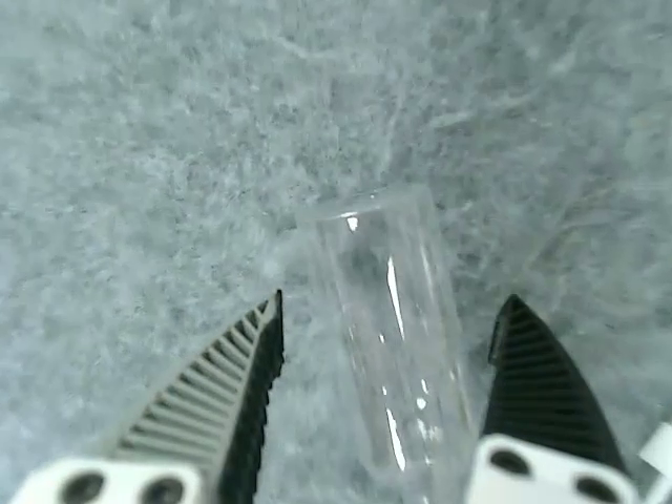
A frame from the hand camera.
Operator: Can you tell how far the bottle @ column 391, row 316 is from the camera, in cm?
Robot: Roughly 17.1 cm from the viewpoint.
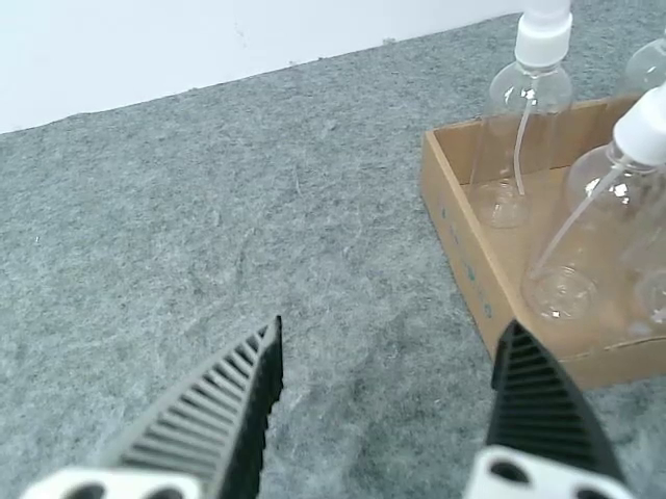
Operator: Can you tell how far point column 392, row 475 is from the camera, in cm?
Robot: Roughly 21.1 cm from the viewpoint.
